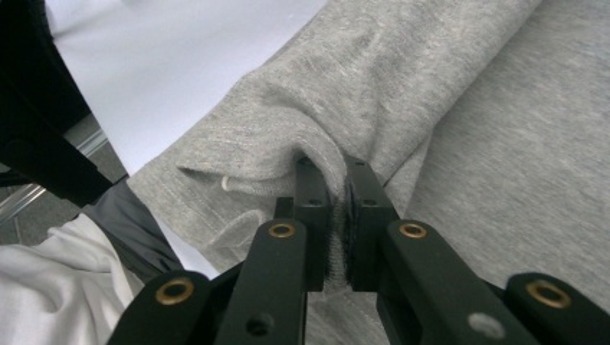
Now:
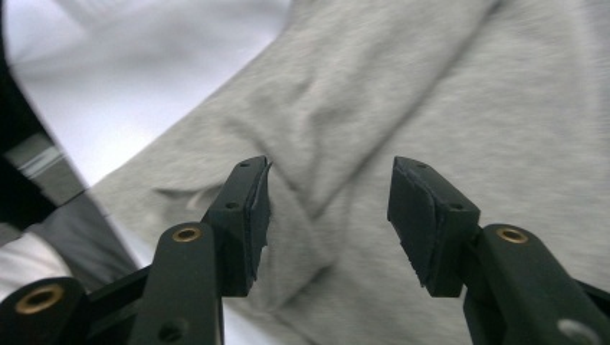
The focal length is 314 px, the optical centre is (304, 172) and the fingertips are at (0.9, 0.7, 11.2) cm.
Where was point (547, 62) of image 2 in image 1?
out of view
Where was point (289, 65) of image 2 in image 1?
[346, 19]
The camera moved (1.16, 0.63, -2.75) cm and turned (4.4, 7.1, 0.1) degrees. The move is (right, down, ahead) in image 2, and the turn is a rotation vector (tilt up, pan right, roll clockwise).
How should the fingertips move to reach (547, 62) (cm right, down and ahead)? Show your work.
Same point in image 1: out of view, so can't triangulate
Depth by eye ≈ 19.0 cm
Right of the camera ≈ 14.9 cm
Down from the camera ≈ -6.7 cm
Offset = (right, down, depth) − fingertips = (14.9, -6.7, 19.0) − (0.9, 0.7, 11.2) = (14.0, -7.4, 7.8) cm
If I closed now, would that point be between the fingertips? no
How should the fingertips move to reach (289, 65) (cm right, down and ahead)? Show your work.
Same point in image 1: (346, 19)
Lens distortion: small
Without the rotation = (346, 19) rotated by (-4.4, -7.1, -0.1) degrees = (306, 49)
Parallax in x = 306 − 289 = 17 px
Pixels from centre = 306 − 304 = 2 px
Depth = (focal length × move right − pixels from centre × move ahead) / parallax = (314 × 1.16 − 2 × (-2.75)) / 17 = (364.24 − (-5.5)) / 17 = 369.74 / 17 = 21.7 cm
Right of the camera = (x − centre x) × depth / focal length = (289 − 304) × 21.7 / 314 = -1.0 cm
Down from the camera = (y − centre y) × depth / focal length = (65 − 172) × 21.7 / 314 = -7.4 cm
Offset = (right, down, depth) − fingertips = (-1.0, -7.4, 21.7) − (0.9, 0.7, 11.2) = (-1.9, -8.1, 10.5) cm
If I closed now, would that point be between the fingertips? no
